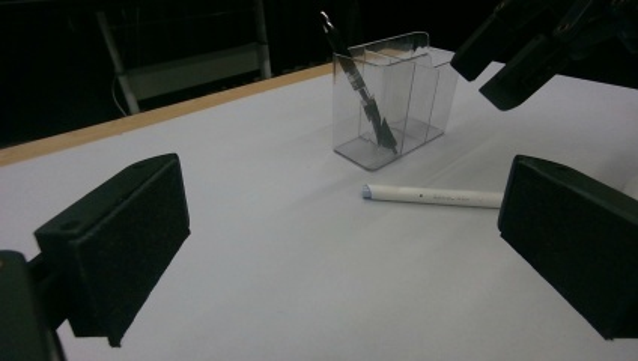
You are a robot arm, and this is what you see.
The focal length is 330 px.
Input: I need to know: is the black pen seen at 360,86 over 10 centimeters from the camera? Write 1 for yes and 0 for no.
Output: 1
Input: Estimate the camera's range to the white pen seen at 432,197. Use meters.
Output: 0.270 meters.
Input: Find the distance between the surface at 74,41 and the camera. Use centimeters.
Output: 141.9 centimeters.
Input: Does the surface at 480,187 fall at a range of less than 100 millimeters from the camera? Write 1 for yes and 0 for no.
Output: 0
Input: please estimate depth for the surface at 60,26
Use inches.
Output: 54.0 inches.
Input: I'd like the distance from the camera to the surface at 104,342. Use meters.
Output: 0.184 meters.
